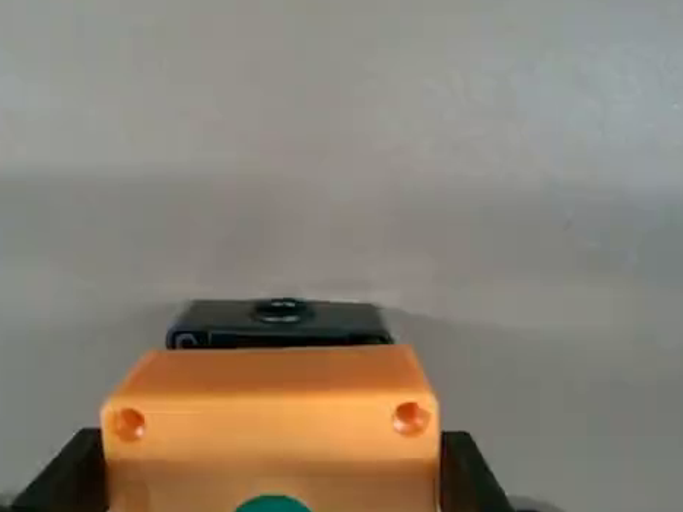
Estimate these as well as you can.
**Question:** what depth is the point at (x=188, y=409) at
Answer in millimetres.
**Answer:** 124 mm

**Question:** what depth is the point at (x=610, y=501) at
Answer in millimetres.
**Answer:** 222 mm

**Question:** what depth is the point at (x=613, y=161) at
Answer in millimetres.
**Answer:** 200 mm

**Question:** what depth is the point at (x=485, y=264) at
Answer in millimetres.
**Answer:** 204 mm

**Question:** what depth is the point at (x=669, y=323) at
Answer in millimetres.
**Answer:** 211 mm

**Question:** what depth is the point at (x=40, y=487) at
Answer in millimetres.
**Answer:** 107 mm

